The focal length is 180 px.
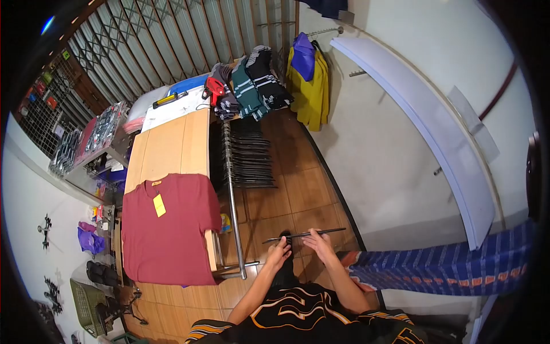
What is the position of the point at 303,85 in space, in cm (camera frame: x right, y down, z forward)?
(24.9, -70.5, 122.2)

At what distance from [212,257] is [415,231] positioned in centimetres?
120.0

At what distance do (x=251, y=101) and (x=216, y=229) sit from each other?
0.693m

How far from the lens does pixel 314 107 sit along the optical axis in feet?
4.093

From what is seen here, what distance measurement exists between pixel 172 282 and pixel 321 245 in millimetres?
560

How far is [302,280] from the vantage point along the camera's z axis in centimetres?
124.9

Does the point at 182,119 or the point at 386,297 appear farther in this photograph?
the point at 386,297

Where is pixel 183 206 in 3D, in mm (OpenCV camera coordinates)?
(-320, 111, 576)

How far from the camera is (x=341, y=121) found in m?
1.248

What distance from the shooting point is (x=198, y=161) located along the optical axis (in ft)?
2.194

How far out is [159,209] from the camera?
0.590 metres

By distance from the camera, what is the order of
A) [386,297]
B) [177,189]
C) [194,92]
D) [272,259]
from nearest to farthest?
1. [272,259]
2. [177,189]
3. [194,92]
4. [386,297]

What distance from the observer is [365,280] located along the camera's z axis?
100.9 centimetres

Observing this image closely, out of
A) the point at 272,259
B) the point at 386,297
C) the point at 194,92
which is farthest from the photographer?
the point at 386,297

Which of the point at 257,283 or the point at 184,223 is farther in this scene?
the point at 184,223

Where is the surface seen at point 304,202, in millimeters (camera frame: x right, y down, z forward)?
(300, 239, 1557)

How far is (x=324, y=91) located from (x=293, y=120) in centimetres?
78.8

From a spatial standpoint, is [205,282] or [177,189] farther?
[177,189]

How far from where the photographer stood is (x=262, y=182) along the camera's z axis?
92.7 centimetres

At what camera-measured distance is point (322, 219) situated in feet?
4.771

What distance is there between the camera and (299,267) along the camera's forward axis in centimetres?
131.1

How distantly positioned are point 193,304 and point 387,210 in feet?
5.997

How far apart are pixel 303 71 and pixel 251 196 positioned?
1.150 m
